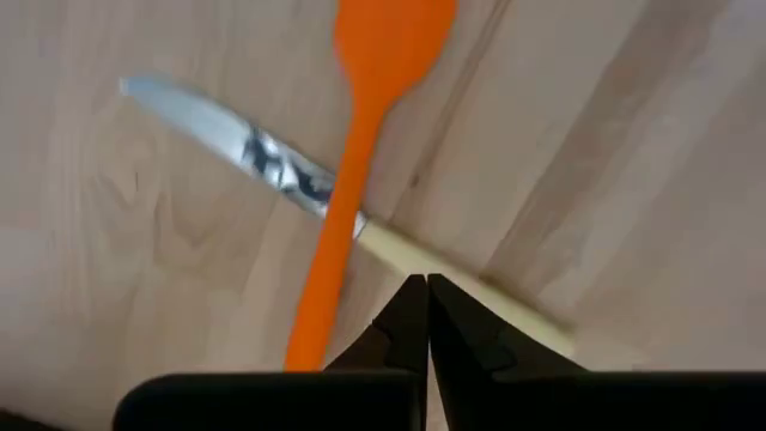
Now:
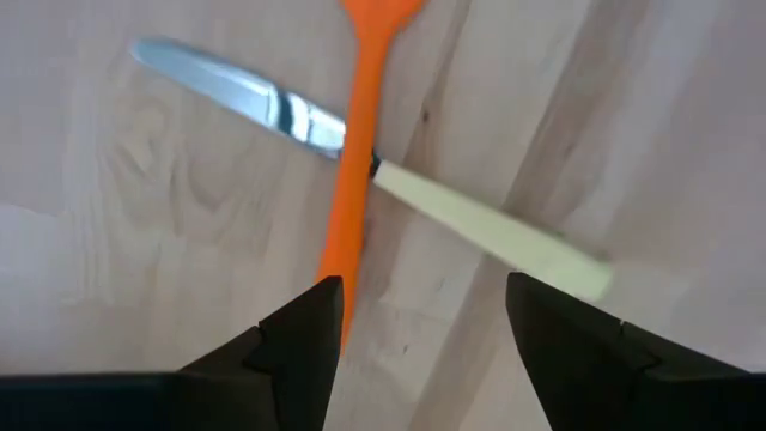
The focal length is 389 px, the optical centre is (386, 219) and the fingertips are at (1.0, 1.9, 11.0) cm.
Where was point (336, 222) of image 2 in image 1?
[316, 272]
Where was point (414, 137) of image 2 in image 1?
[401, 200]
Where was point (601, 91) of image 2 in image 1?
[595, 169]
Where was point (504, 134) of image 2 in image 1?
[490, 206]
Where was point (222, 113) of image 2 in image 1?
[209, 154]
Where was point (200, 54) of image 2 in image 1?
[194, 94]
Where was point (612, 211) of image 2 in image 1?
[585, 287]
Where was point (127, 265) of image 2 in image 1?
[105, 286]
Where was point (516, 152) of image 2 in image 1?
[500, 224]
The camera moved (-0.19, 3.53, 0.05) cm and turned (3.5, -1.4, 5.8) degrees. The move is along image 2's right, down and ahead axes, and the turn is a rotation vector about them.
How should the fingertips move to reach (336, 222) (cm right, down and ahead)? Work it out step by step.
Match in image 1: (316, 272)
Lens distortion: small
Corrected for the turn = (316, 272) rotated by (-3.5, 1.4, -5.8) degrees = (332, 303)
Parallax in y = 303 − 222 = 81 px
Pixels from centre = 303 − 219 = 84 px
Depth = (focal length × move down − pixels from centre × move ahead) / parallax = (389 × 3.53 − 84 × 0.05) / 81 = (1373.17 − 4.2) / 81 = 1368.97 / 81 = 16.9 cm
Right of the camera = (x − centre x) × depth / focal length = (336 − 386) × 16.9 / 389 = -2.2 cm
Down from the camera = (y − centre y) × depth / focal length = (222 − 219) × 16.9 / 389 = 0.1 cm
From the fingertips = (right, down, depth) − fingertips = (-2.2, 0.1, 16.9) − (1.0, 1.9, 11.0) = (-3.2, -1.8, 5.9) cm
Between the fingers? no
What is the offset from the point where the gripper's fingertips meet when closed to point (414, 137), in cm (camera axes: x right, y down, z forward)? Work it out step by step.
Match in image 1: (401, 200)
Lens distortion: small
Corrected for the turn = (401, 200) rotated by (-3.5, 1.4, -5.8) degrees = (410, 222)
Parallax in y = 222 − 137 = 85 px
Pixels from centre = 222 − 219 = 3 px
Depth = (focal length × move down − pixels from centre × move ahead) / parallax = (389 × 3.53 − 3 × 0.05) / 85 = (1373.17 − 0.15) / 85 = 1373.02 / 85 = 16.2 cm
Right of the camera = (x − centre x) × depth / focal length = (414 − 386) × 16.2 / 389 = 1.2 cm
Down from the camera = (y − centre y) × depth / focal length = (137 − 219) × 16.2 / 389 = -3.4 cm
From the fingertips = (right, down, depth) − fingertips = (1.2, -3.4, 16.2) − (1.0, 1.9, 11.0) = (0.2, -5.3, 5.2) cm
Between the fingers? no
